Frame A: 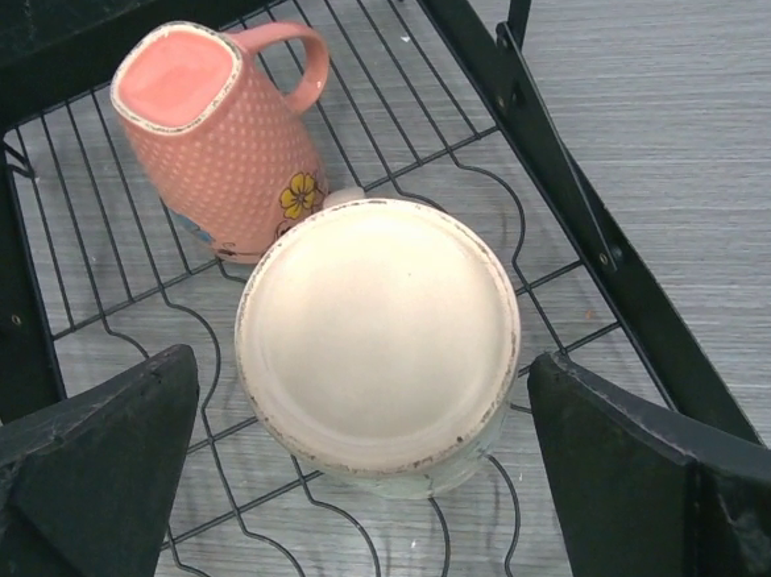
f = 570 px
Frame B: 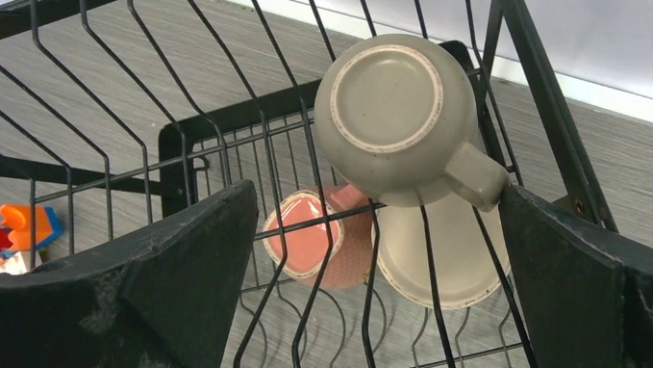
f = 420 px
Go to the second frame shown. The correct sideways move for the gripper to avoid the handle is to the left.
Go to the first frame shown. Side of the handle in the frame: left.
